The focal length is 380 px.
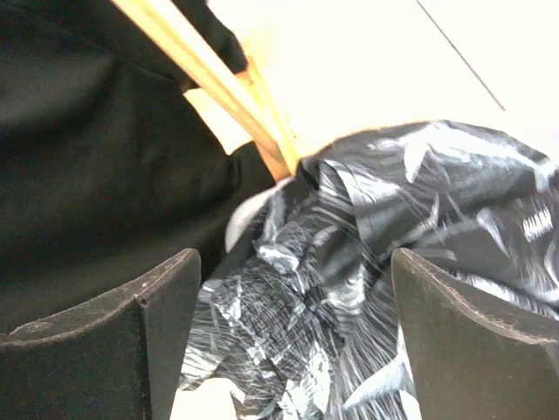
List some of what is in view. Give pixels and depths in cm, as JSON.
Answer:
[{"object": "black plastic bag", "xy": [446, 201], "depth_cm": 22.2}, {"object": "black shorts", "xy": [54, 149], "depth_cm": 23.0}]

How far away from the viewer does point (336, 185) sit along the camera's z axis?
0.242 m

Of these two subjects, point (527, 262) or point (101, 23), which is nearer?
point (527, 262)

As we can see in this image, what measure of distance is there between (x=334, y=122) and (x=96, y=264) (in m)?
0.306

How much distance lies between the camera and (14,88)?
0.695 feet

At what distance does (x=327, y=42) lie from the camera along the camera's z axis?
478 millimetres

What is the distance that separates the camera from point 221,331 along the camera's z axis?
27.1cm

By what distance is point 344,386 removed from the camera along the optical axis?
0.737 feet

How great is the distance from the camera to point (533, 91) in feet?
1.212

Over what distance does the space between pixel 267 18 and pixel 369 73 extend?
173 millimetres

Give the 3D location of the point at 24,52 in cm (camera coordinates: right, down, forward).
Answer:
(-14.8, -9.1, 22.7)

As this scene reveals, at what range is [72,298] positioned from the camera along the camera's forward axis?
21.6cm

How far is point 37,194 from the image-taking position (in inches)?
8.48

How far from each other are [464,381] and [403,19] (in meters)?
0.466

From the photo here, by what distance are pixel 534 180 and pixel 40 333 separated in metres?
0.253

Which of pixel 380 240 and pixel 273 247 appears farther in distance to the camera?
pixel 273 247

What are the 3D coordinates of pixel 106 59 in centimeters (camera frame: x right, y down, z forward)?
(-12.5, -10.9, 28.0)

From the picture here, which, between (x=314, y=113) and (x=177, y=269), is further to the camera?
(x=314, y=113)
